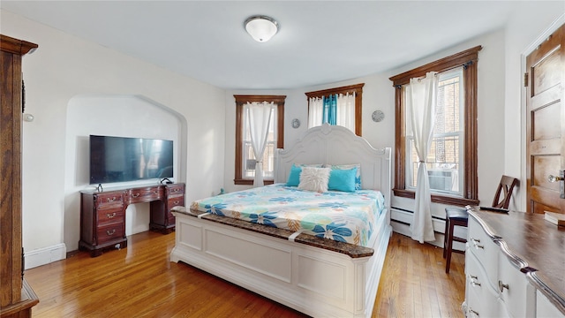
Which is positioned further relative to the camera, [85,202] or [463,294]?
[85,202]

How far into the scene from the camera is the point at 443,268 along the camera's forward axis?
98.9 inches

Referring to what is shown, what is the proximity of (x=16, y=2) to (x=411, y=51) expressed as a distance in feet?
14.1

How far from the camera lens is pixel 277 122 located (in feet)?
16.1

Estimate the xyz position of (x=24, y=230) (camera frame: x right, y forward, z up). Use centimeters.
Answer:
(-272, 247, -75)

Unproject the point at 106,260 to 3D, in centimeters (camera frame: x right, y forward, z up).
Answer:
(-203, 270, -116)

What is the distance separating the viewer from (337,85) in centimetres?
437

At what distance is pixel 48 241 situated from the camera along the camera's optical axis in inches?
103

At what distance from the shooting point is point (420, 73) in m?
3.35

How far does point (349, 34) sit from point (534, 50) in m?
1.59

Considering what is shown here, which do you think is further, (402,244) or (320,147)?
(320,147)

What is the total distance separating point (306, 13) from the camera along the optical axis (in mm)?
2291

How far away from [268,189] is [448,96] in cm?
279

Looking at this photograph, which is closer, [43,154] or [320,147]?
[43,154]

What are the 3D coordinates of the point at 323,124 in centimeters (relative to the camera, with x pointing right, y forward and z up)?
(73, 415, 62)

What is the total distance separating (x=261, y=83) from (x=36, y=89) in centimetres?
308

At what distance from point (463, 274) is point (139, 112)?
467 cm

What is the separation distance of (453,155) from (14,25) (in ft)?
17.0

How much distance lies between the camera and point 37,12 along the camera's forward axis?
2344 mm

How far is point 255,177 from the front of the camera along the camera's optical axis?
472 centimetres

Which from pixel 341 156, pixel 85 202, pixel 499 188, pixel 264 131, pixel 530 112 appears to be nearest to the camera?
pixel 530 112

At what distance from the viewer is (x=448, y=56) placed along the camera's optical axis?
10.0 feet

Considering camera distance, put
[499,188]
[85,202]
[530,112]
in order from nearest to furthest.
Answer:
[530,112], [499,188], [85,202]
